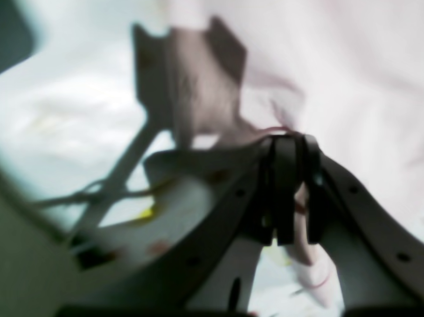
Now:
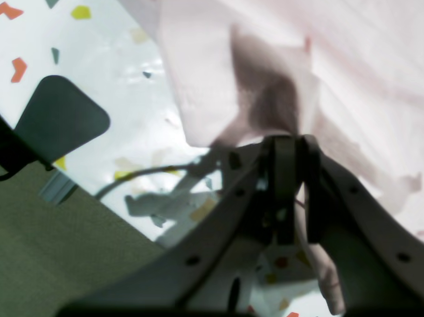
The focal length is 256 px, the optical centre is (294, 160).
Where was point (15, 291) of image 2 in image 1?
out of view
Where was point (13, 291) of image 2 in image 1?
out of view
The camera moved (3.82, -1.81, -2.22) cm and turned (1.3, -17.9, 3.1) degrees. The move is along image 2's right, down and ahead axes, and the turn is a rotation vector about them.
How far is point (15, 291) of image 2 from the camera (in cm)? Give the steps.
In image 1: out of view, so can't triangulate
Depth by eye ≈ 81.8 cm
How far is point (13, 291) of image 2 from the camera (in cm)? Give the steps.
In image 1: out of view, so can't triangulate
Depth by eye ≈ 81.6 cm
